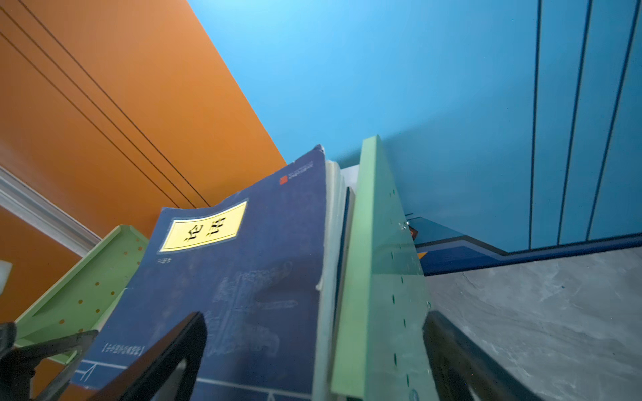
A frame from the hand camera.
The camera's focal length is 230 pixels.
To close the horizontal gap between the yellow label at pixel (x=192, y=233) and the gripper by moving only the gripper, should it be shifted right or left?
Left

In an image editor, if I drag the yellow label at pixel (x=192, y=233) horizontally until it overlaps the gripper, which direction, right or left, do I drag?
Right

